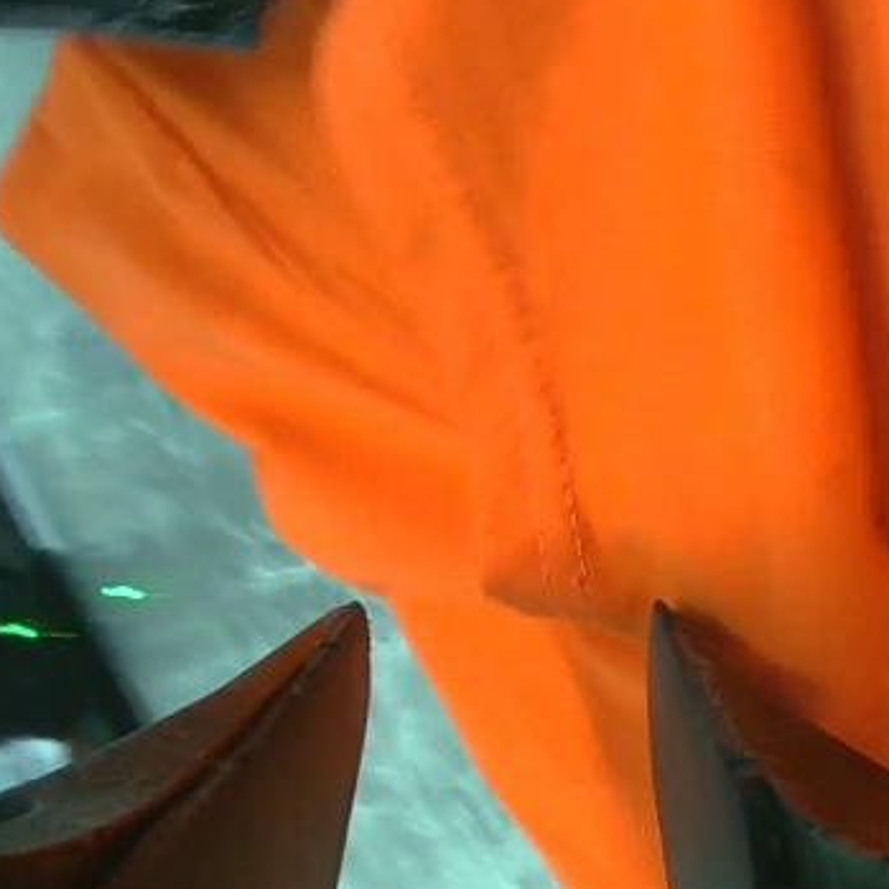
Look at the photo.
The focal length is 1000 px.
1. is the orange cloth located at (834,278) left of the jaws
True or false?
False
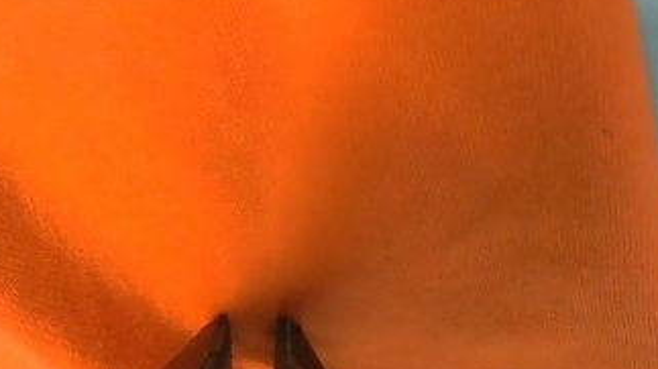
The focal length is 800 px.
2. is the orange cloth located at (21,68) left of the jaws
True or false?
True
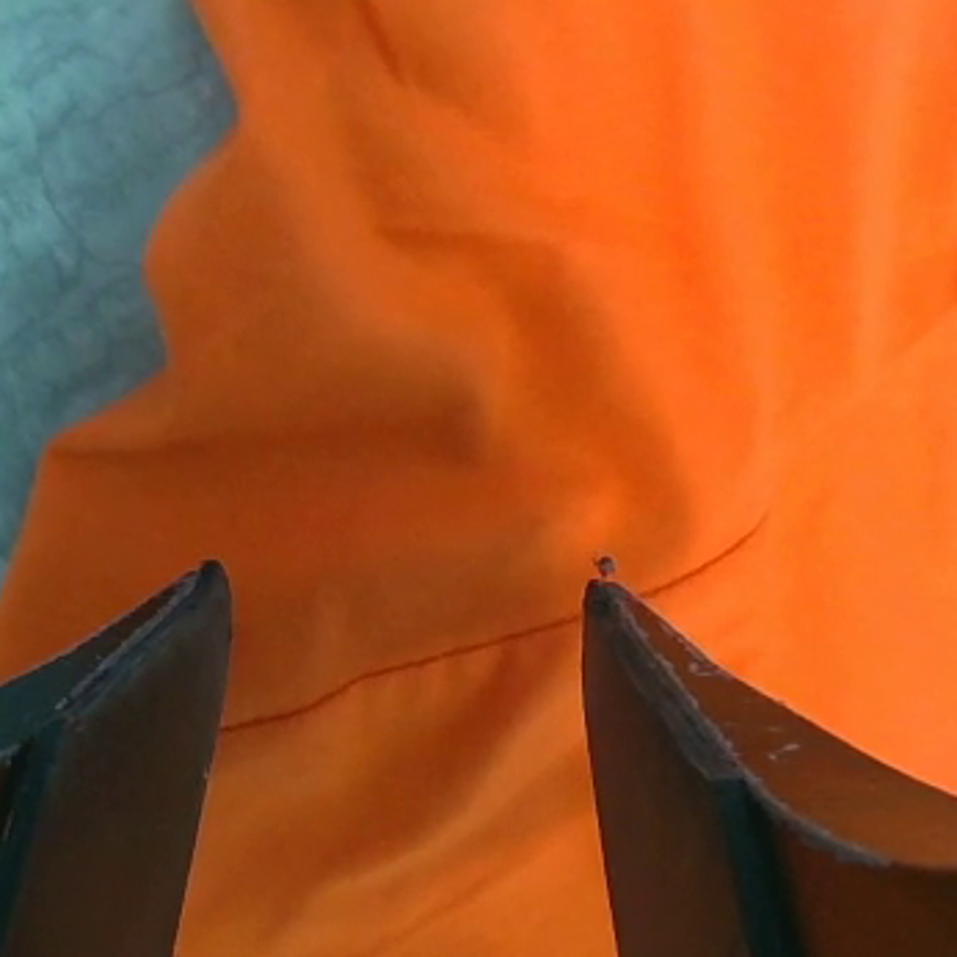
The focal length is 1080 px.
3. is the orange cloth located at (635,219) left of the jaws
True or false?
False
